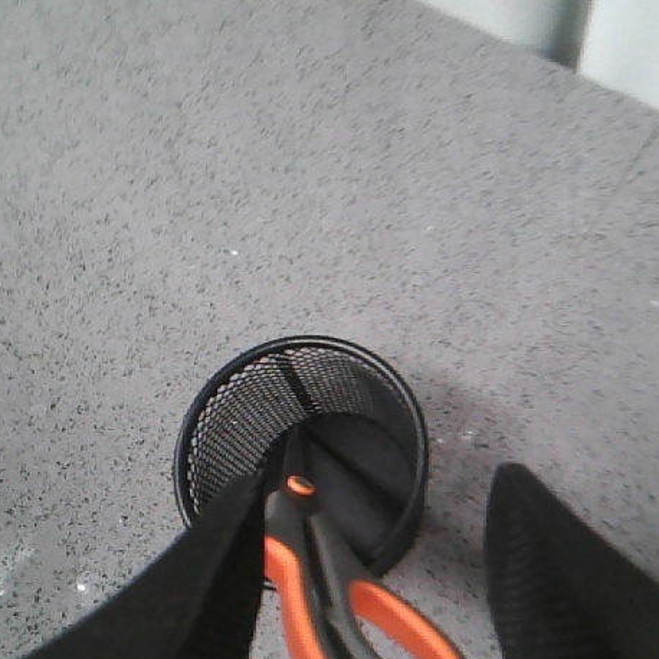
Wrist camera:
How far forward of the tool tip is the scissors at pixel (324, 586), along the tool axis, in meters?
The scissors at pixel (324, 586): 0.052 m.
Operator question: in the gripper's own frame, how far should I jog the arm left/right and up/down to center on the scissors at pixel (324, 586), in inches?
The gripper should go 0.6 in to the left and 2.3 in down.
